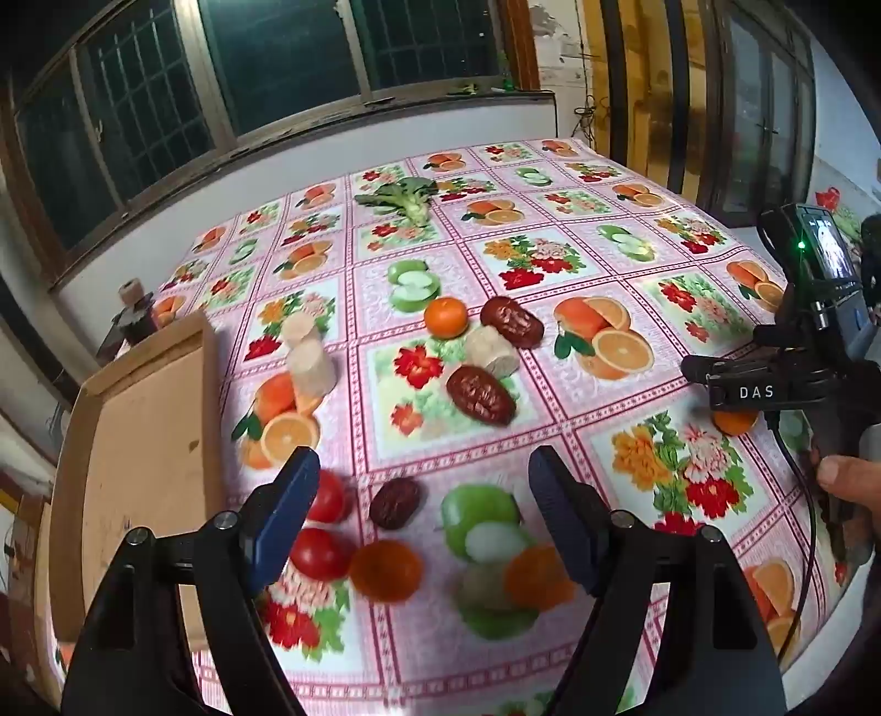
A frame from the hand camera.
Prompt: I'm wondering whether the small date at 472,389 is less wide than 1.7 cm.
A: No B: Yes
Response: A: No

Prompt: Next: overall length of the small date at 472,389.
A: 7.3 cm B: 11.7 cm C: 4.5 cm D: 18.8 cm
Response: C: 4.5 cm

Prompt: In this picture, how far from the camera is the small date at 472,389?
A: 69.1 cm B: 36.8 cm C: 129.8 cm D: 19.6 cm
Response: D: 19.6 cm

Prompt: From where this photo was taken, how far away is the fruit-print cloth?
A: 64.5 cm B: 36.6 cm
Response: B: 36.6 cm

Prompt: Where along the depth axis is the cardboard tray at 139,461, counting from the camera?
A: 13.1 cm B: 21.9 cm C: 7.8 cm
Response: B: 21.9 cm

